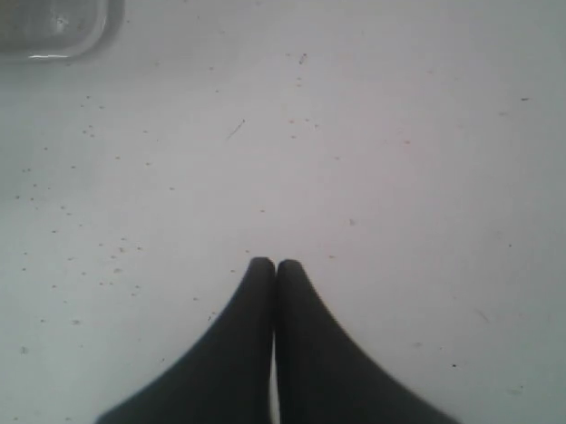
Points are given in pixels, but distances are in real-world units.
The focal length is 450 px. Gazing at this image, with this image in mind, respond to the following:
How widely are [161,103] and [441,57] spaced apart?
200 millimetres

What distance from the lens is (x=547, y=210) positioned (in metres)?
0.299

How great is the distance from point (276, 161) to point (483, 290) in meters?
0.163

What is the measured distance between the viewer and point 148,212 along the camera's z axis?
0.319 m

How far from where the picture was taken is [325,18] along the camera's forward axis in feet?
1.036

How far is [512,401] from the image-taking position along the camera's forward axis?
0.294 meters

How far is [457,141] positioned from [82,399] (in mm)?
312

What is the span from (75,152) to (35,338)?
0.134 metres

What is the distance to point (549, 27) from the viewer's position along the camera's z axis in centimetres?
30.5

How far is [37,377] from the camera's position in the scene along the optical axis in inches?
12.51

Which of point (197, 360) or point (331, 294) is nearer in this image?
point (197, 360)

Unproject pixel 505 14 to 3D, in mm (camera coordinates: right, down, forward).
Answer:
(153, -136, 307)

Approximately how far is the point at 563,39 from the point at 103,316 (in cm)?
36.9

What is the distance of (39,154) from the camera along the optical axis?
12.84 inches

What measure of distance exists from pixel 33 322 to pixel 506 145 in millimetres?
350

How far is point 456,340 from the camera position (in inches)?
11.76

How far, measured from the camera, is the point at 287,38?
0.317 meters

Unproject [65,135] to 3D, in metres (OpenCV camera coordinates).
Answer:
(-0.158, -0.056, 0.326)

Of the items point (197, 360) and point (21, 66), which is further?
point (21, 66)

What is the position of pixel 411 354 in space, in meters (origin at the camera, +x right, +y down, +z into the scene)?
(0.084, 0.094, 0.300)
